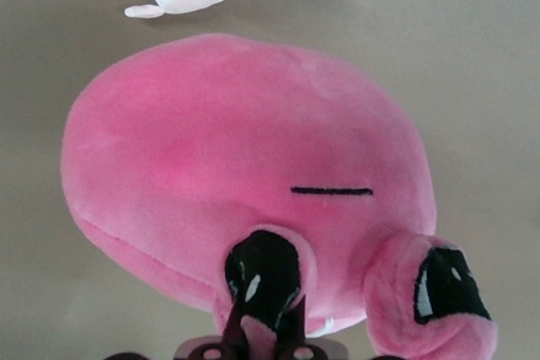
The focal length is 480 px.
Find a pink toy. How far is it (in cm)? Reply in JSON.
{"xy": [219, 151], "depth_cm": 18.4}
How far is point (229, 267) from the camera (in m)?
0.15
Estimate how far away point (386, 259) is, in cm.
17.5
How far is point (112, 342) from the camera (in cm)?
57.2
